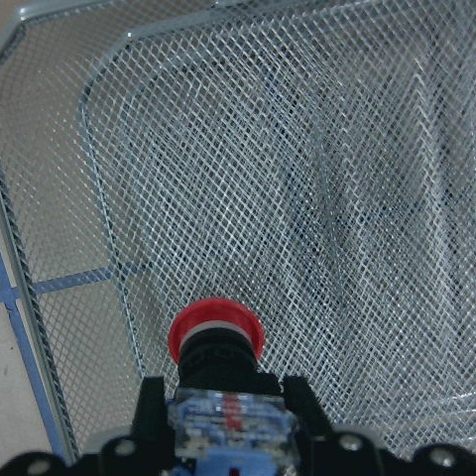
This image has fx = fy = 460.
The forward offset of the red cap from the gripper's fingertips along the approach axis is 4 centimeters.
